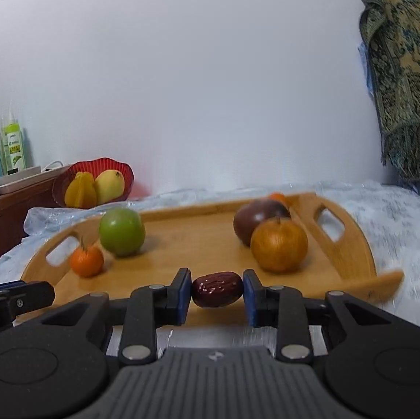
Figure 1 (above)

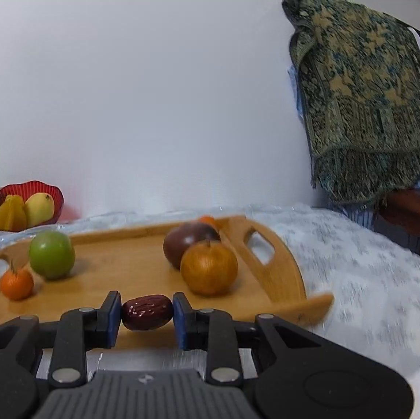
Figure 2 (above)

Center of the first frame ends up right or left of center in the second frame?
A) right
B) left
B)
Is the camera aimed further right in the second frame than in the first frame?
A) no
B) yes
B)
